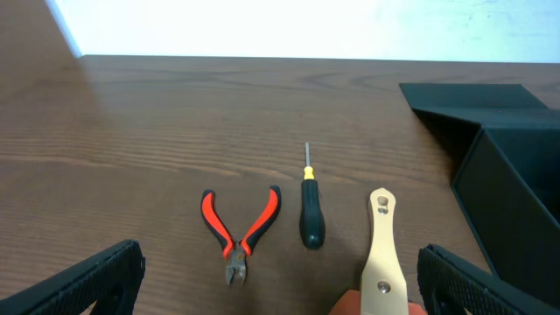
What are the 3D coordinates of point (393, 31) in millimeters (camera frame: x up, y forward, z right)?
(250, 558, 220)

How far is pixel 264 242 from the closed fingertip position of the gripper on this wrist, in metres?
0.18

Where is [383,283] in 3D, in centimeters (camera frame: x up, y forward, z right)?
(-9.8, 22.3, 8.0)

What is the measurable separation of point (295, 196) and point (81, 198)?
0.805 feet

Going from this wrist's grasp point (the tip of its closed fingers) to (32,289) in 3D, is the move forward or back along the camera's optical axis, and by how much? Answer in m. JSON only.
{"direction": "back", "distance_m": 0.034}

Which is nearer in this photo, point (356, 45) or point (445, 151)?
point (445, 151)

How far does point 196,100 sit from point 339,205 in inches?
12.39

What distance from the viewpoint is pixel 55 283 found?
64 mm

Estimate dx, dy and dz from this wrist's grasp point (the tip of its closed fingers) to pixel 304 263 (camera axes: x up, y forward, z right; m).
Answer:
(-0.061, 0.158, 0.021)

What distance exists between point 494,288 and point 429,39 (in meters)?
0.61

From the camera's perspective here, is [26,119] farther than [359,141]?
Yes

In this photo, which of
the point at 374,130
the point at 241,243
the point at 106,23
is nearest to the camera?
the point at 241,243

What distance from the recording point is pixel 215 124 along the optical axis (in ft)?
1.40

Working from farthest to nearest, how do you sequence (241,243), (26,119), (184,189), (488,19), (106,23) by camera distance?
(106,23) > (488,19) > (26,119) > (184,189) > (241,243)

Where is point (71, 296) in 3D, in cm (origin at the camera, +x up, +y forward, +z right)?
(-3.2, 6.5, -4.8)

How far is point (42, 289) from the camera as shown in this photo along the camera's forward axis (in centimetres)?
6.1

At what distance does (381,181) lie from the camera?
32.5 centimetres

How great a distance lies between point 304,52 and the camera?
61.0 centimetres

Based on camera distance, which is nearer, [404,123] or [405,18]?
[404,123]

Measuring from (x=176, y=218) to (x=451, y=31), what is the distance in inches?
23.13

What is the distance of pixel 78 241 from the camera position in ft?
0.92

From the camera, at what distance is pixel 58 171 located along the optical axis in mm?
361

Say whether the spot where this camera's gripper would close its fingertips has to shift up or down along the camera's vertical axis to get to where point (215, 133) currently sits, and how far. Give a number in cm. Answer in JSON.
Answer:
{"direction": "up", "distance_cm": 6.9}

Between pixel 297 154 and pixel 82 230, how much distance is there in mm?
251

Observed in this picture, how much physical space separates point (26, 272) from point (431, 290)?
13.11 inches

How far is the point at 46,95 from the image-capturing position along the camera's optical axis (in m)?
0.52

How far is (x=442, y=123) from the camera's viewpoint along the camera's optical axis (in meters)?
0.41
